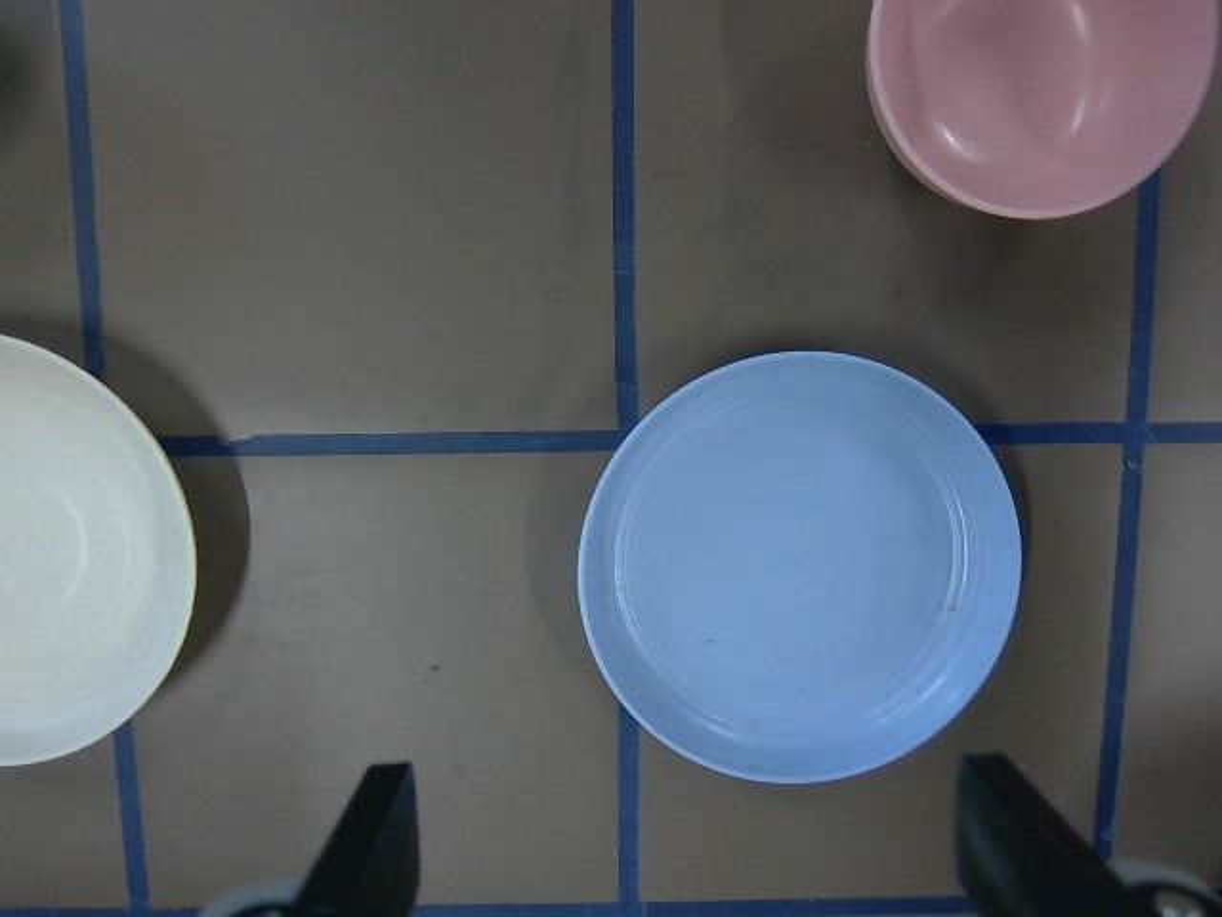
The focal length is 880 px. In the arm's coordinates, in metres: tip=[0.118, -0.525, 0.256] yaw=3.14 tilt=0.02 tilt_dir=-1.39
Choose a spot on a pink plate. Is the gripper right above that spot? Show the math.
Pink plate: at (1033, 109)
Where the gripper would land: (644, 540)
Offset right in the picture ≈ 0.175 m
Offset up in the picture ≈ 0.192 m
Picture right, in the arm's axes = (cos(yaw), sin(yaw)) = (cos(3.14), sin(3.14)) = (-1.000, 0.002)
Picture up, in the arm's axes = (-sin(yaw), cos(yaw)) = (-0.002, -1.000)
Move = offset right × picture right + offset up × picture up = 0.175 × (-1.000, 0.002) + 0.192 × (-0.002, -1.000) = (-0.175, -0.192) m
New position = tip + move = (0.118, -0.525) + (-0.175, -0.192) = (-0.057, -0.717) m
Distance to move = √((-0.175)² + (-0.192)²) = 0.260 m
Lined up (within 0.02 m)? 0.260 ≥ 0.02, so no
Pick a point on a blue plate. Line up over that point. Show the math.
Blue plate: at (799, 564)
Where the gripper would land: (644, 540)
Offset right in the picture ≈ 0.073 m
Offset up in the picture ≈ -0.013 m
Picture right, in the arm's axes = (cos(yaw), sin(yaw)) = (cos(3.14), sin(3.14)) = (-1.000, 0.002)
Picture up, in the arm's axes = (-sin(yaw), cos(yaw)) = (-0.002, -1.000)
Move = offset right × picture right + offset up × picture up = 0.073 × (-1.000, 0.002) + (-0.013) × (-0.002, -1.000) = (-0.073, 0.013) m
New position = tip + move = (0.118, -0.525) + (-0.073, 0.013) = (0.045, -0.512) m
Distance to move = √((-0.073)² + 0.013²) = 0.074 m
Lined up to begin with (within 0.02 m)? 0.074 ≥ 0.02, so no
